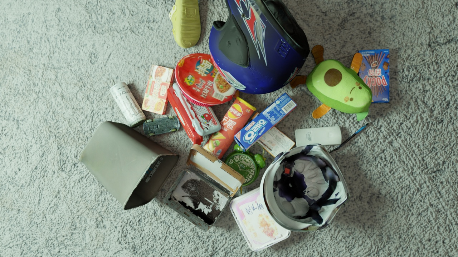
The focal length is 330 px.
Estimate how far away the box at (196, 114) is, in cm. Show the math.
Endpoints: (174, 83), (205, 135)
Physical size: about 18.9 cm
Size in pixels = sqrt((205 - 174)^2 + (135 - 83)^2) = 61 px
Depth = focal length * physical size / size in pixels = 330 * 18.9 / 61 = 102.2 cm
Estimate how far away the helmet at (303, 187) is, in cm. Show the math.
Endpoints: (259, 187), (347, 187)
Physical size: about 25.1 cm
Size in pixels = 347 - 259 = 88 px
Depth = focal length * physical size / size in pixels = 330 * 25.1 / 88 = 94.1 cm
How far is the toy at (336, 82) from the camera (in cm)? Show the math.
Endpoints: (290, 85), (368, 86)
Physical size: about 22.6 cm
Size in pixels = sqrt((368 - 290)^2 + (86 - 85)^2) = 78 px
Depth = focal length * physical size / size in pixels = 330 * 22.6 / 78 = 95.6 cm
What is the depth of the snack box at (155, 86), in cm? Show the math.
Endpoints: (164, 66), (152, 112)
Physical size: about 15.5 cm
Size in pixels = sqrt((164 - 152)^2 + (112 - 66)^2) = 48 px
Depth = focal length * physical size / size in pixels = 330 * 15.5 / 48 = 106.6 cm
